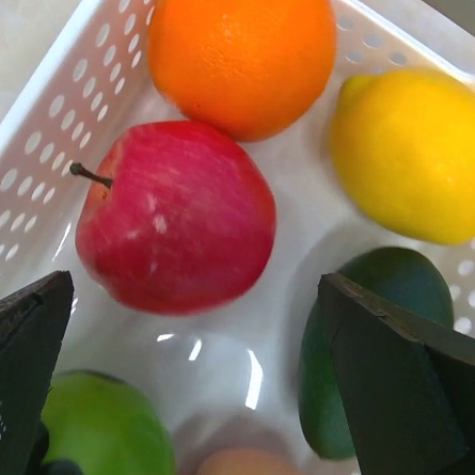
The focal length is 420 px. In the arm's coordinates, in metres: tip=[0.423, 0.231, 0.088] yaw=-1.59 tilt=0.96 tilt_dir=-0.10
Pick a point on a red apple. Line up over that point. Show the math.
Red apple: pixel (178, 219)
Going straight down, the gripper lands at: (195, 278)
Offset right in the image: about -0.007 m
Offset up in the image: about 0.020 m
Image right, in the arm's axes = (cos(yaw), sin(yaw)) = (cos(-1.59), sin(-1.59)) = (-0.019, -1.000)
Image up, in the arm's axes = (-sin(yaw), cos(yaw)) = (1.000, -0.019)
Move = offset right * image right + offset up * image up = -0.007 * (-0.019, -1.000) + 0.020 * (1.000, -0.019) = (0.020, 0.007) m
Goal = tip + move = (0.423, 0.231) + (0.020, 0.007) = (0.443, 0.238) m
Distance to move = sqrt(0.020^2 + 0.007^2) = 0.021 m
Lined up before the move (within 0.02 m)? 0.021 >= 0.02, so no
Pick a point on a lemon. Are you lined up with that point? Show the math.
Lemon: pixel (417, 148)
Going straight down, the gripper lands at: (195, 278)
Offset right in the image: about 0.087 m
Offset up in the image: about 0.051 m
Image right, in the arm's axes = (cos(yaw), sin(yaw)) = (cos(-1.59), sin(-1.59)) = (-0.019, -1.000)
Image up, in the arm's axes = (-sin(yaw), cos(yaw)) = (1.000, -0.019)
Move = offset right * image right + offset up * image up = 0.087 * (-0.019, -1.000) + 0.051 * (1.000, -0.019) = (0.049, -0.088) m
Goal = tip + move = (0.423, 0.231) + (0.049, -0.088) = (0.472, 0.143) m
Distance to move = sqrt(0.049^2 + (-0.088)^2) = 0.101 m
Lined up (within 0.02 m)? 0.101 >= 0.02, so no
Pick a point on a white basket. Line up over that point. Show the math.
White basket: pixel (217, 370)
Going straight down, the gripper lands at: (195, 278)
Offset right in the image: about 0.019 m
Offset up in the image: about -0.051 m
Image right, in the arm's axes = (cos(yaw), sin(yaw)) = (cos(-1.59), sin(-1.59)) = (-0.019, -1.000)
Image up, in the arm's axes = (-sin(yaw), cos(yaw)) = (1.000, -0.019)
Move = offset right * image right + offset up * image up = 0.019 * (-0.019, -1.000) + (-0.051) * (1.000, -0.019) = (-0.051, -0.018) m
Goal = tip + move = (0.423, 0.231) + (-0.051, -0.018) = (0.372, 0.213) m
Distance to move = sqrt((-0.051)^2 + (-0.018)^2) = 0.054 m
Lined up before the move (within 0.02 m)? 0.054 >= 0.02, so no
